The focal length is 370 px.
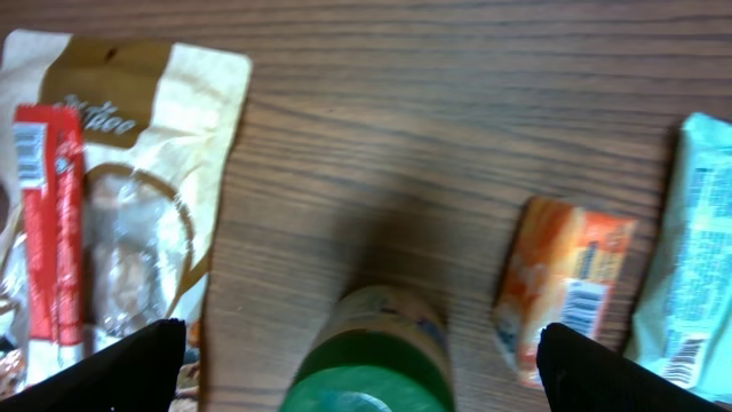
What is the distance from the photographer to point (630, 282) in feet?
0.604

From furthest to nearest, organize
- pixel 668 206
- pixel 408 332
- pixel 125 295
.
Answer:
pixel 125 295
pixel 668 206
pixel 408 332

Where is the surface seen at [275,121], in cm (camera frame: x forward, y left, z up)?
(20.3, 4.8, 4.5)

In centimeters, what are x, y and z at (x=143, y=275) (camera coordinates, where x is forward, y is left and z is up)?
(20.3, 12.1, -3.9)

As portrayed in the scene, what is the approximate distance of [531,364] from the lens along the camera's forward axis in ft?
0.474

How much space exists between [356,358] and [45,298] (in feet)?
0.587

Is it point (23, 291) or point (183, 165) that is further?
point (23, 291)

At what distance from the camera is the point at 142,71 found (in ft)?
0.646

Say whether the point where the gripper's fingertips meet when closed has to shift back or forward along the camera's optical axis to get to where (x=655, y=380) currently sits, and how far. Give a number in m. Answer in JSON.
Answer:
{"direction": "back", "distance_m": 0.031}

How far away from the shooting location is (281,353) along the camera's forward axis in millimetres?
218

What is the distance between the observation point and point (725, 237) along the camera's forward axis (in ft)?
0.504

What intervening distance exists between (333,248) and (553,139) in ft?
0.415

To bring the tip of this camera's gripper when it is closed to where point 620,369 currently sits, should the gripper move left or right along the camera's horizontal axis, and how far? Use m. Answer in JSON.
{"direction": "right", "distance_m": 0.047}

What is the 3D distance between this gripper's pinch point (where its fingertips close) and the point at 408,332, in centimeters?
5.9

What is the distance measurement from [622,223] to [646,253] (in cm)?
6.7

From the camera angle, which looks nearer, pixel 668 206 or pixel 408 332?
pixel 408 332

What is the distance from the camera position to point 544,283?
0.143m

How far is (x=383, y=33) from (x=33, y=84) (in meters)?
0.199

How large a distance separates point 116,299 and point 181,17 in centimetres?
16.0

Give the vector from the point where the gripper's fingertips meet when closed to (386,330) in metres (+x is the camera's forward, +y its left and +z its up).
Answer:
(0.051, -0.009, -0.014)

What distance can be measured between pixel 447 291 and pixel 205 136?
0.499 feet

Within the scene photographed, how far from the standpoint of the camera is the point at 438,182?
7.61 inches

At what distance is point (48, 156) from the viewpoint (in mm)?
188

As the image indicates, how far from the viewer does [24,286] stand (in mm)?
218

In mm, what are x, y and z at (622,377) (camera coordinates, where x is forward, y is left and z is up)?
(66, -46, -31)

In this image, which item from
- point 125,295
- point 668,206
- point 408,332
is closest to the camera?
point 408,332
